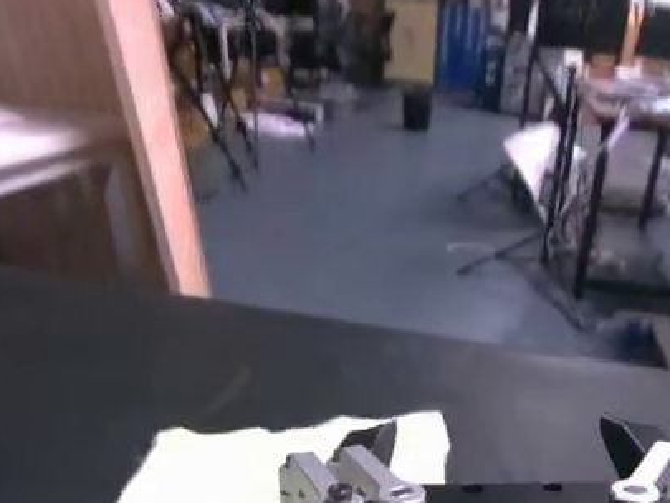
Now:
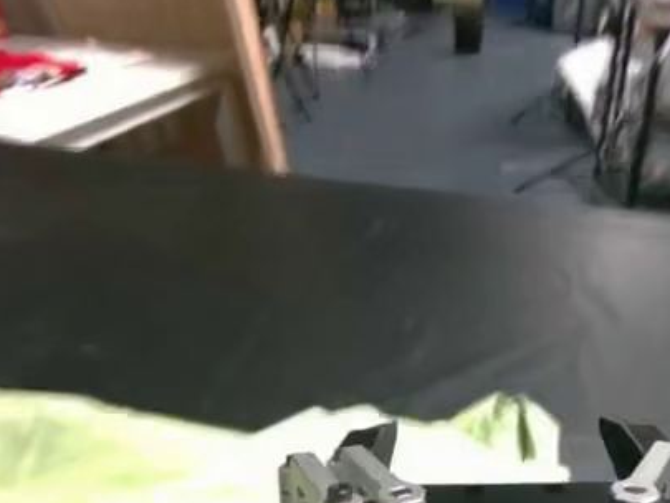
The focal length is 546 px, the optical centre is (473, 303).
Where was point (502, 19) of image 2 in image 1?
[450, 99]
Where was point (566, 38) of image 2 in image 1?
[512, 121]
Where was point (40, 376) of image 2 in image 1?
out of view
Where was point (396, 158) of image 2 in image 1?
[334, 233]
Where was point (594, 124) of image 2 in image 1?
[541, 208]
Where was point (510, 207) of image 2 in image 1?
[434, 355]
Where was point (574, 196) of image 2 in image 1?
[521, 279]
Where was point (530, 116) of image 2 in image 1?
[476, 195]
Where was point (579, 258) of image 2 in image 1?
[530, 450]
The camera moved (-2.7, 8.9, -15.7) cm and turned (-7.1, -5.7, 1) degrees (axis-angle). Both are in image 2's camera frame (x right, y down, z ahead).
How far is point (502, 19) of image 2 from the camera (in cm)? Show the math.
Match in image 1: (450, 99)
Lens distortion: small
Without the rotation = (450, 99) rotated by (7.1, 5.7, -1) degrees = (500, 18)
Parallax in x = 500 - 502 = -2 px, too small to triangulate
Depth ≈ 652.7 cm
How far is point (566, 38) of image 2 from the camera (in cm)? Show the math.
Match in image 1: (512, 121)
Lens distortion: small
Without the rotation = (512, 121) rotated by (7.1, 5.7, -1) degrees = (567, 38)
Parallax in x = 567 - 566 = 1 px, too small to triangulate
Depth ≈ 569.1 cm
